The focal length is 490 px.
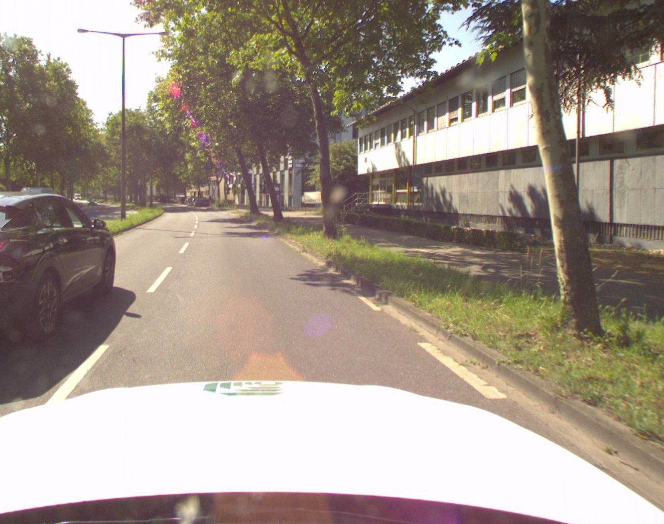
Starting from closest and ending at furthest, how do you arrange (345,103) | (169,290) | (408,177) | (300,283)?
1. (169,290)
2. (300,283)
3. (345,103)
4. (408,177)

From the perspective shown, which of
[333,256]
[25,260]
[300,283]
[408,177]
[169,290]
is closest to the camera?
[25,260]

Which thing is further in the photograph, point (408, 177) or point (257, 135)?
point (408, 177)

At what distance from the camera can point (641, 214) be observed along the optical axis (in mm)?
17967

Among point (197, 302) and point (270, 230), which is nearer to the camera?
point (197, 302)

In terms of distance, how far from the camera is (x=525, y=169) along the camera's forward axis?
23.6 m

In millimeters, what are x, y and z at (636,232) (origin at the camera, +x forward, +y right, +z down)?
(18280, 9667, -1103)

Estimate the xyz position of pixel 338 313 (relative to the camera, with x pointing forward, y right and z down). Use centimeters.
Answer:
(695, 2, 68)

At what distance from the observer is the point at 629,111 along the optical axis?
57.0ft

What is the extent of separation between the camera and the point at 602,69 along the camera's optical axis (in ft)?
39.7

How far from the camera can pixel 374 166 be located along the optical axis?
42.4 m

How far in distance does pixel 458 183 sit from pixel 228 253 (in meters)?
19.0

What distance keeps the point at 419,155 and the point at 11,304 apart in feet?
102

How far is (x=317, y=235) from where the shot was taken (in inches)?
688

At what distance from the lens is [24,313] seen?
4.40 meters

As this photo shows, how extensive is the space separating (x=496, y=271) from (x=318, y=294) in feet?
16.7

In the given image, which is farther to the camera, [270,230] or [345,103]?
[270,230]

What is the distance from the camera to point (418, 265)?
10658mm

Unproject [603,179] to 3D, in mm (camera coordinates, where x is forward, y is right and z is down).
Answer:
(19334, 9334, -3036)

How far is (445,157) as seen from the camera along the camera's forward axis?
2977 cm

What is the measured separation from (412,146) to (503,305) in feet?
94.6

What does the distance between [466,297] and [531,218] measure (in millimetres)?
17108

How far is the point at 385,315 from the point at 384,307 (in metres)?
0.58
